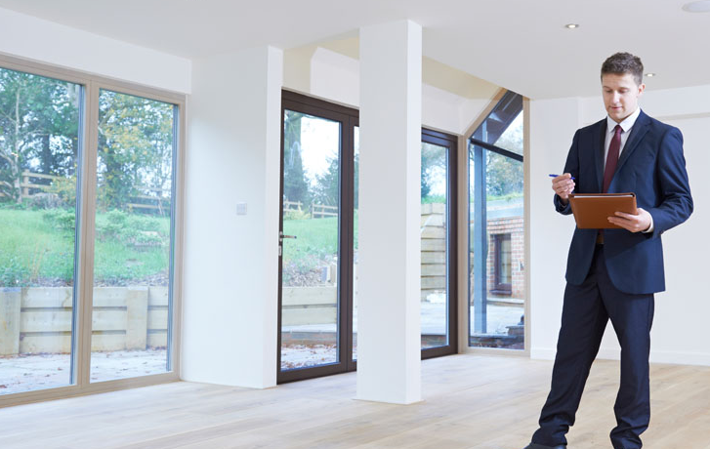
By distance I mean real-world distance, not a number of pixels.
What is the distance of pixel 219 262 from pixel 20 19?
194 cm

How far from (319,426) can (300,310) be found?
5.86ft

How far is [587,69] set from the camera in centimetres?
566

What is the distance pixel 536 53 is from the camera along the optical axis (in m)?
5.24

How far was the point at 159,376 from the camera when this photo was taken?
5.12 m

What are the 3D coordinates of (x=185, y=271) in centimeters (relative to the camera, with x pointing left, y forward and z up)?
(122, 529, -34)

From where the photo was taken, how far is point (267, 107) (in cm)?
498

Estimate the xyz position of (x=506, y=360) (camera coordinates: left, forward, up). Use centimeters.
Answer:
(-132, 639, -119)

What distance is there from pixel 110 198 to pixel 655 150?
352 cm

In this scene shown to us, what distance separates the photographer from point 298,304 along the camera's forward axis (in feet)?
17.5

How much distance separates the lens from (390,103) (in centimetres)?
442

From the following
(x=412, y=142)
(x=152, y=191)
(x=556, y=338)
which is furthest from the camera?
(x=556, y=338)

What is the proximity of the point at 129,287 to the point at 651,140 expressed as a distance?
11.7 feet

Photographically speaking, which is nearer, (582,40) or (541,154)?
(582,40)

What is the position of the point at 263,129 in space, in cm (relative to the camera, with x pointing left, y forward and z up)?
(62, 498, 64)

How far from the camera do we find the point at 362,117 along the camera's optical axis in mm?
4514

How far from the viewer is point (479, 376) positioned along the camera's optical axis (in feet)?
17.8

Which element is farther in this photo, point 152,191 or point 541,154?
point 541,154

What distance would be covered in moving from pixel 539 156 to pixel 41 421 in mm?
4639

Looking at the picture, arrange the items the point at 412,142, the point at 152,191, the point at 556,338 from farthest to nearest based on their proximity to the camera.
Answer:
the point at 556,338
the point at 152,191
the point at 412,142

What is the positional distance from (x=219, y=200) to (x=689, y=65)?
3.63 m

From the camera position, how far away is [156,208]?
17.1ft

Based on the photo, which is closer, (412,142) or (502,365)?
(412,142)
